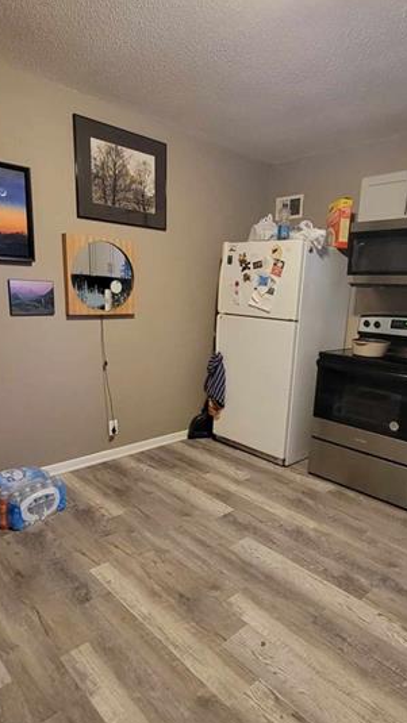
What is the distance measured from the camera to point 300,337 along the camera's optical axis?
2.97 metres

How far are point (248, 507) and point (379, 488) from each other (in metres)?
0.86

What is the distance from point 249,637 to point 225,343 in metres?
2.27

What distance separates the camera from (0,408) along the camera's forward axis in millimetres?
2630

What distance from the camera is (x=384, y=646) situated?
1.49 meters

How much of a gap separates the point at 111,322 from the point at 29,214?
840 mm

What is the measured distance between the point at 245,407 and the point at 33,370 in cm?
154

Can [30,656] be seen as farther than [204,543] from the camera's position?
No

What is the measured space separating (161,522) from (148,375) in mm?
1318

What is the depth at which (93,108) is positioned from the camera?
111 inches

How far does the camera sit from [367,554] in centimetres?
204

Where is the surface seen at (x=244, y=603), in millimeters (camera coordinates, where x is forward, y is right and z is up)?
(1696, 171, -1007)

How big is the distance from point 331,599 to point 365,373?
1.40 metres

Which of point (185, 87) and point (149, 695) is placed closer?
point (149, 695)

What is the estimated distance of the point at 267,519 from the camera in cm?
235

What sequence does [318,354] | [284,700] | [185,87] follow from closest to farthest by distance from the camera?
[284,700] → [185,87] → [318,354]

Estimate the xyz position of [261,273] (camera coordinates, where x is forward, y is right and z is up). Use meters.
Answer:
(3.13, 0.43, 0.63)

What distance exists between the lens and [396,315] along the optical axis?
296 cm

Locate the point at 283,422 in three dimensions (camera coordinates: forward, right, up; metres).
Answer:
(3.06, 0.59, -0.45)

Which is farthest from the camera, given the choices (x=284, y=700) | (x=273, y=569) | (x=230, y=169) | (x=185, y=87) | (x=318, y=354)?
(x=230, y=169)

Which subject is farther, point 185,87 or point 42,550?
point 185,87

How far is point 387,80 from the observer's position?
7.61 ft

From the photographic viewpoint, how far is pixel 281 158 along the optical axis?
379cm
